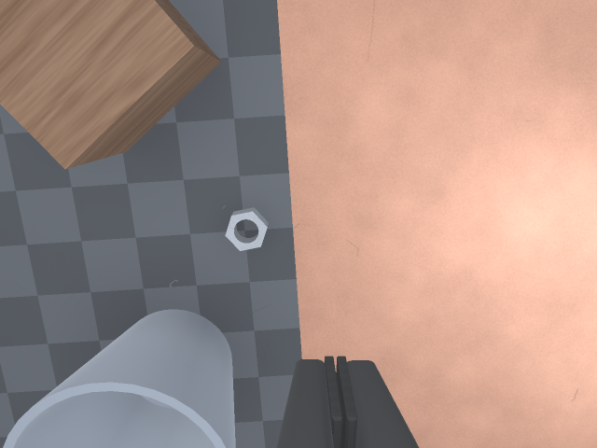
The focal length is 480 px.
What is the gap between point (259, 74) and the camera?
0.650 ft

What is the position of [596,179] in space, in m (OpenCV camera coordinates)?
(0.130, -0.019, 0.210)

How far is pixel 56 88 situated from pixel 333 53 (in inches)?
4.15

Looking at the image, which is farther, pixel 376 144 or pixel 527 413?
pixel 527 413

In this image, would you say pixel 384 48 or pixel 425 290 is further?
pixel 425 290

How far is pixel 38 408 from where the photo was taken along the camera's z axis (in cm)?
14.6

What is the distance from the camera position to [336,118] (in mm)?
203

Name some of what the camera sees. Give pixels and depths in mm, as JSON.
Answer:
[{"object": "block", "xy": [95, 71], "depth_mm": 144}, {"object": "nut", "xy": [243, 241], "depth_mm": 209}, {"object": "cup", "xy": [150, 367], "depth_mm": 158}]

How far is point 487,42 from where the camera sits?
0.644ft

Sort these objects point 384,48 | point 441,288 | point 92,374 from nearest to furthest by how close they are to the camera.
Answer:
point 92,374
point 384,48
point 441,288

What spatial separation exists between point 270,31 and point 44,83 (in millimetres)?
89

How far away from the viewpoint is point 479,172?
20.9cm

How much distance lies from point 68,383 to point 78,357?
0.09 meters

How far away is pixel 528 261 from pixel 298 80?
5.18 inches

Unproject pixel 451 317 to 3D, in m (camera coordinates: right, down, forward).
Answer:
(0.072, 0.044, 0.226)

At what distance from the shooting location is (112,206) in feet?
0.69

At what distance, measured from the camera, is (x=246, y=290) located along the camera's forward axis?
0.725 ft

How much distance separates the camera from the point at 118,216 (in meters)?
0.21
